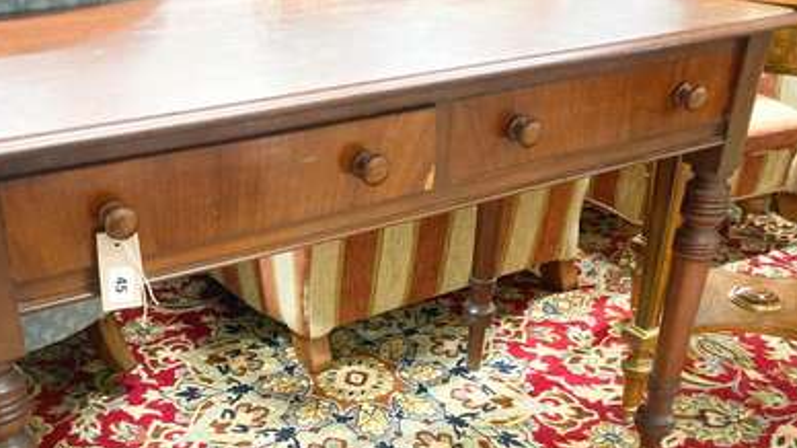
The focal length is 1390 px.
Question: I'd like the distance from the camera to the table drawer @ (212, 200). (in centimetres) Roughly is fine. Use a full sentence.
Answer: The table drawer @ (212, 200) is at a depth of 151 cm.

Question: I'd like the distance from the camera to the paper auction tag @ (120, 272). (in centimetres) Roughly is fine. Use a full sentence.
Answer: The paper auction tag @ (120, 272) is at a depth of 149 cm.

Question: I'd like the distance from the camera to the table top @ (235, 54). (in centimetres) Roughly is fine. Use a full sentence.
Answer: The table top @ (235, 54) is at a depth of 165 cm.

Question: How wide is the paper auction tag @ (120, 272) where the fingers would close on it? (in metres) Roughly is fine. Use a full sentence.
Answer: The paper auction tag @ (120, 272) is roughly 0.04 m across.

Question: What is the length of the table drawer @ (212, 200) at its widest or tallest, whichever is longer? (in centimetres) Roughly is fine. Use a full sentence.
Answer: Taking its longest dimension, the table drawer @ (212, 200) measures about 47 cm.

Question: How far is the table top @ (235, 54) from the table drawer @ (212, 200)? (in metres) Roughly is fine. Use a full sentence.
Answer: Measured in 3D, the distance from the table top @ (235, 54) to the table drawer @ (212, 200) is 0.23 m.

